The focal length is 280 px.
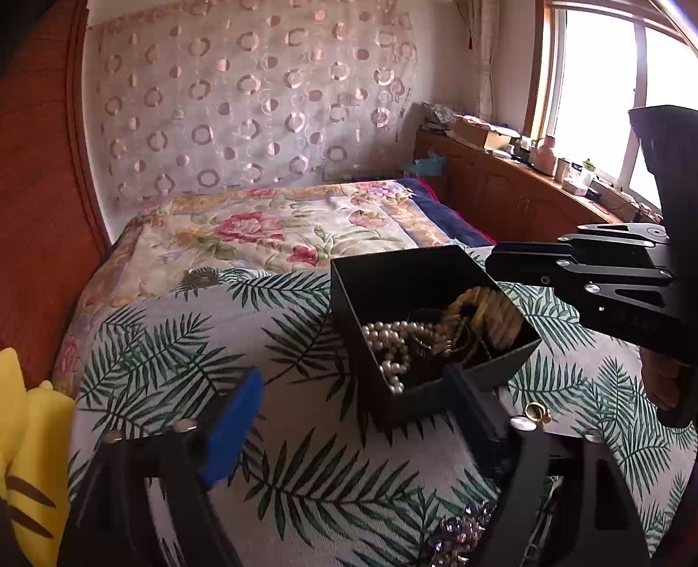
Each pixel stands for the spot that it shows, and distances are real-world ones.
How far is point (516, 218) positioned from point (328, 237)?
1092 millimetres

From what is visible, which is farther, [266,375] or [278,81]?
[278,81]

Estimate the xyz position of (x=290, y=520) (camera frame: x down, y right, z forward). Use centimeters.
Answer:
(14.2, -3.6, 12.0)

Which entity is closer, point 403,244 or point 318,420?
point 318,420

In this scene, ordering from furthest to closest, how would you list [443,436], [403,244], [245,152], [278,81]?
1. [245,152]
2. [278,81]
3. [403,244]
4. [443,436]

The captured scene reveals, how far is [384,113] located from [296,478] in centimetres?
217.9

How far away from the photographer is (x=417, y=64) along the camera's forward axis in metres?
1.595

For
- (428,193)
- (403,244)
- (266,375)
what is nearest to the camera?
(266,375)

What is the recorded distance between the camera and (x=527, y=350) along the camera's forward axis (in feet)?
0.543

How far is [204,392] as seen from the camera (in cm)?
18.5

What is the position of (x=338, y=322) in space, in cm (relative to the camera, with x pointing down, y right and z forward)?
(3.3, -0.9, 23.5)

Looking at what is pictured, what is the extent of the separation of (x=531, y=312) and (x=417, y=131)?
84.31 inches

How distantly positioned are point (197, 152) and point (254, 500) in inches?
78.85

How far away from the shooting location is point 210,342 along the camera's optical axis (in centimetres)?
22.4

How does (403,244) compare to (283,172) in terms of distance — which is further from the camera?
(283,172)

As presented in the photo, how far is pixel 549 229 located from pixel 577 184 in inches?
12.42

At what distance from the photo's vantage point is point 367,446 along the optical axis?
0.164 m

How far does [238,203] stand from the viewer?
3.761 ft

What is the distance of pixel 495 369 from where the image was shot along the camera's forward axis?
16.2 cm

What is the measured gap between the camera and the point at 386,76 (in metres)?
1.609

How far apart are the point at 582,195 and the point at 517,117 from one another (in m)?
0.844

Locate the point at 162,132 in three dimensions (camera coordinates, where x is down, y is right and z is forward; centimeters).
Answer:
(-102.4, -124.6, 134.5)

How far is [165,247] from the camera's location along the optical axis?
824 millimetres
